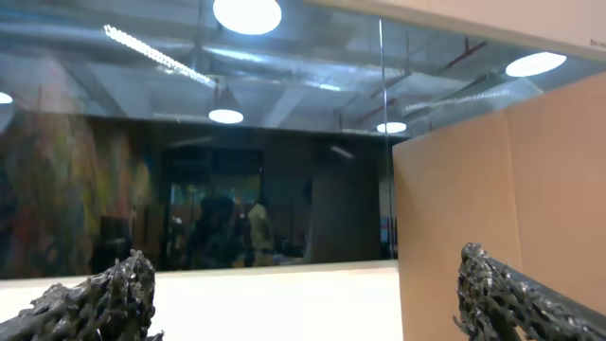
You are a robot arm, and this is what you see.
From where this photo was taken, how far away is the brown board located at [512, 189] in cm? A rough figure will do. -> Approximately 62 centimetres.
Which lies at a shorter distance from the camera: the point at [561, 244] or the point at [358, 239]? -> The point at [561, 244].
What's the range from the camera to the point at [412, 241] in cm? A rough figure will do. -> Approximately 91 centimetres.
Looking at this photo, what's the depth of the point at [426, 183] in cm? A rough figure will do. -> Approximately 86 centimetres.
